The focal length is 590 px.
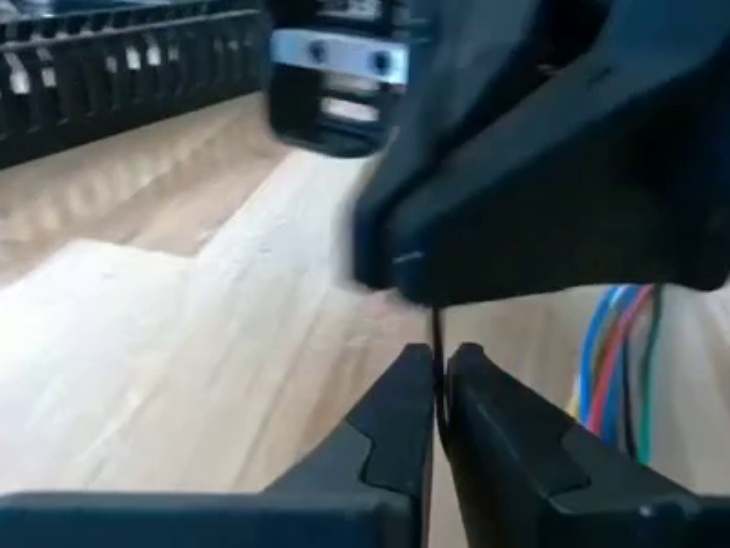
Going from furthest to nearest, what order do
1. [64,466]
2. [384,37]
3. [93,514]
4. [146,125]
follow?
1. [146,125]
2. [384,37]
3. [64,466]
4. [93,514]

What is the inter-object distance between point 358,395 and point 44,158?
0.20m

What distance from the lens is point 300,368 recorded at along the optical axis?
0.16 m

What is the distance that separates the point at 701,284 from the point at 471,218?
66mm

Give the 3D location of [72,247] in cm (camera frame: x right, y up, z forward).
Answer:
(-10.1, 0.9, 20.5)

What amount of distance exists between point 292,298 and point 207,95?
0.648 ft

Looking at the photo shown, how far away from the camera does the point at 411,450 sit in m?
0.07

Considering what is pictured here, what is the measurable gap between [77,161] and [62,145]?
0.047 feet

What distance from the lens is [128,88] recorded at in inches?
11.53

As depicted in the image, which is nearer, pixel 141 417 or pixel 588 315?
pixel 141 417

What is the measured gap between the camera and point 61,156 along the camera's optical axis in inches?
10.62

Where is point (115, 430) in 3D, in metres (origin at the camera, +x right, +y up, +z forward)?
(-0.058, -0.037, 0.140)

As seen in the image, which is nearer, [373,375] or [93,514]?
[93,514]

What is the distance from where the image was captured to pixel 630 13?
9.6cm

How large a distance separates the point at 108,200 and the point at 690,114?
21.0 centimetres

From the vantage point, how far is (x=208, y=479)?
0.13 meters

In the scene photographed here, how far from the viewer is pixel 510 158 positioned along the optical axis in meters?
0.07

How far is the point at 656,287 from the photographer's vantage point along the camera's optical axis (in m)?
0.21

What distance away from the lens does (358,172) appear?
0.908 ft

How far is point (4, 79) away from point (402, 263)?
24.2 cm

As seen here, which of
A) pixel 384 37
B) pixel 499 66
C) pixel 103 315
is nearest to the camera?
pixel 499 66

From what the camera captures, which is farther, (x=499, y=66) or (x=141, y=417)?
(x=141, y=417)

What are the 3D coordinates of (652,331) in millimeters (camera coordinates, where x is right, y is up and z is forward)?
(93, -18, 188)
